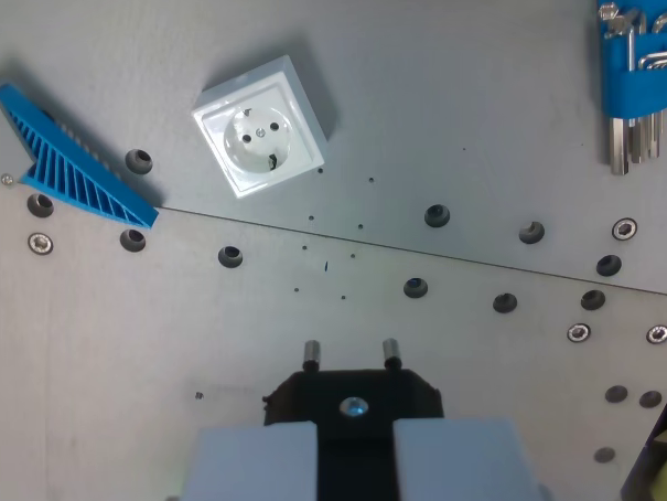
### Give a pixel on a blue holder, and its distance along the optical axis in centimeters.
(636,75), 42 cm

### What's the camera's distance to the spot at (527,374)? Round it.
~55 cm

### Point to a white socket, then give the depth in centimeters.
(261,126), 41 cm

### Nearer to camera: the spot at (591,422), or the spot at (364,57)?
The spot at (364,57)

